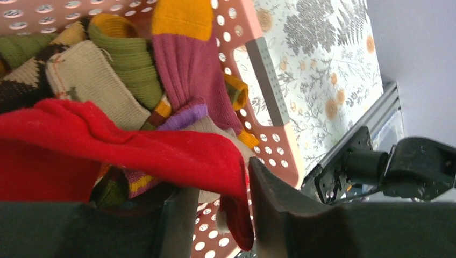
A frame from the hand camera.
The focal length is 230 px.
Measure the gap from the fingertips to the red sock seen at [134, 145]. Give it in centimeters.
6.1 cm, roughly.
